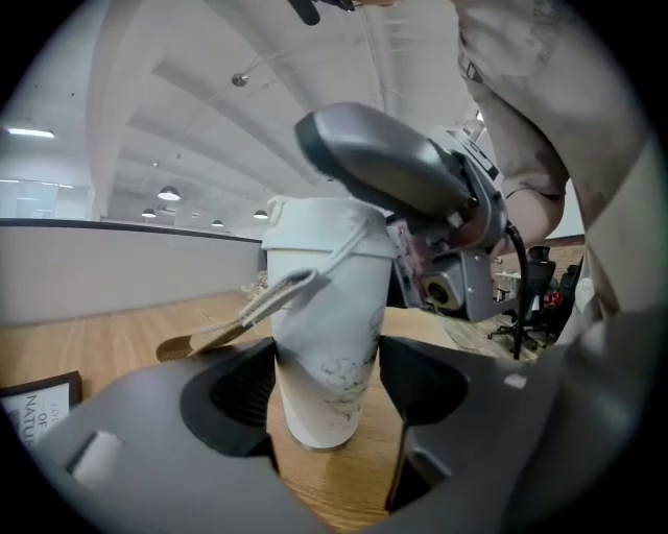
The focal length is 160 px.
Operator: How long would a straight line from the white bottle near column 329, row 344 to the spot at column 214, row 314 be (m)? Digits only.
Robot: 0.47
Operator: So is the white bottle near column 329, row 344 further from the camera than 0.13 m, would you say? Write 1 for yes and 0 for no.
Robot: 0
Operator: Depth reading at the spot at column 195, row 168 (m)? Digits only.
Robot: 3.56
Operator: What is the distance between the camera and the spot at column 447, row 139 (m)? Digits only.
Robot: 2.35
Operator: Tell me how far into the scene the spot at column 214, row 314 sits, measured from the camera. [m] Digits only.
Robot: 0.38
Operator: Give me the range from the camera to the spot at column 471, row 293. [m] Digits only.
Robot: 0.08
Operator: Which one's nearer, the spot at column 266, row 144 or the spot at column 237, row 251?
Robot: spot at column 237, row 251
